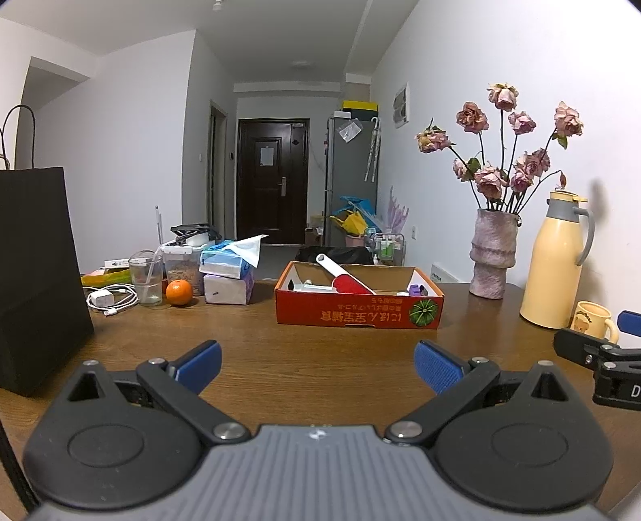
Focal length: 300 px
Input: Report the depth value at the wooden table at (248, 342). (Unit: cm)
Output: 50.1 centimeters
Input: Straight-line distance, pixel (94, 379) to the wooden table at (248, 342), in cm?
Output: 44.6 centimeters
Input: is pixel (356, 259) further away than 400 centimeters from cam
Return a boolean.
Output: False
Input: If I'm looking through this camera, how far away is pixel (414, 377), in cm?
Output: 40.9 centimeters
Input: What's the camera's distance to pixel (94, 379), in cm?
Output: 7.1 centimeters
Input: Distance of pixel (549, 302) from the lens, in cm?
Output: 53.5 centimeters
